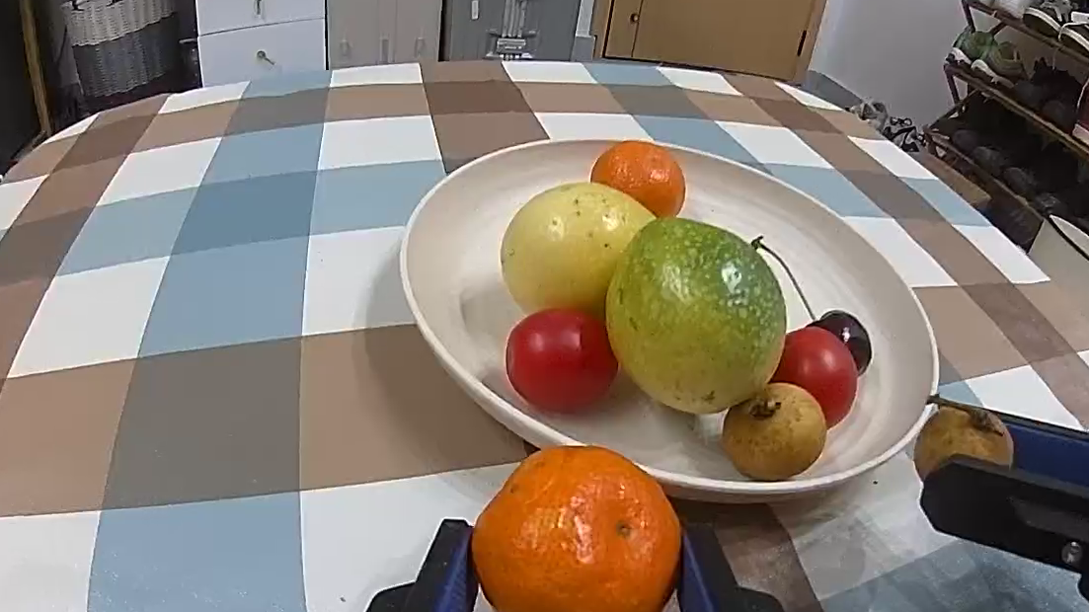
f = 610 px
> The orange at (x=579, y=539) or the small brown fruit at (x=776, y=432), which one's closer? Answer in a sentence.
Weighing the small brown fruit at (x=776, y=432) against the orange at (x=579, y=539) for camera distance, the nearer is the orange.
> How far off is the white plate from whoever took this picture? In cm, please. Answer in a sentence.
The white plate sits 21.4 cm from the camera.
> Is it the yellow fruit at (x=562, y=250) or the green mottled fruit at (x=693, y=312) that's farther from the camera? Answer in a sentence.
Of the yellow fruit at (x=562, y=250) and the green mottled fruit at (x=693, y=312), the more remote from the camera is the yellow fruit.
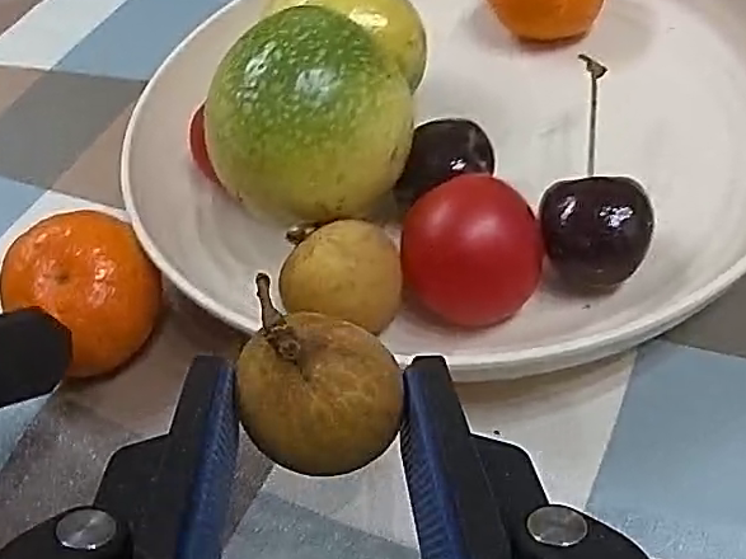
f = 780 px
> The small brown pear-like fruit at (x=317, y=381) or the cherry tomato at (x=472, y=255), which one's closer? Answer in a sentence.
Weighing the cherry tomato at (x=472, y=255) against the small brown pear-like fruit at (x=317, y=381) for camera distance, the nearer is the small brown pear-like fruit.
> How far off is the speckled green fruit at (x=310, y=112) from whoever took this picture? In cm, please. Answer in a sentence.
The speckled green fruit at (x=310, y=112) sits 16.4 cm from the camera.
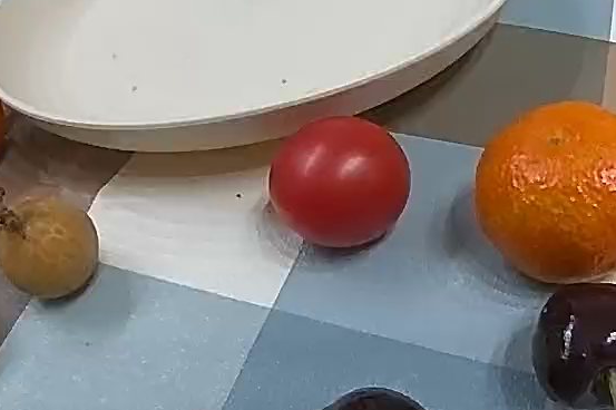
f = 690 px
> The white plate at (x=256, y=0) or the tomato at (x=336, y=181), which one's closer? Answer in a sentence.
Weighing the tomato at (x=336, y=181) against the white plate at (x=256, y=0) for camera distance, the nearer is the tomato.
